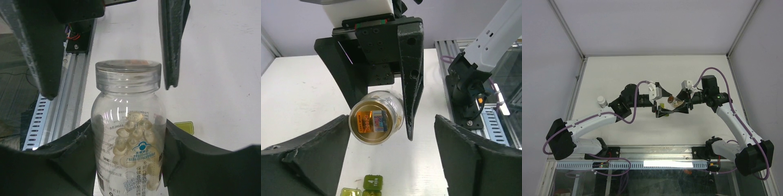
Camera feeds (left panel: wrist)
Checking the bottle at pixel (129, 162) against the spot at pixel (60, 107), the one with less depth is the bottle at pixel (129, 162).
Checking the pills at pixel (135, 130) against the spot at pixel (37, 136), the one with less depth is the pills at pixel (135, 130).
Checking the spot at pixel (7, 90) against the spot at pixel (240, 29), the one with less depth is the spot at pixel (240, 29).
The camera's distance to the spot at pixel (217, 61) comes out to 0.431 m.
The estimated depth of the spot at pixel (86, 89) from the camera is 0.419 m.
The distance between the lens and the spot at pixel (228, 24) is 0.490 m.
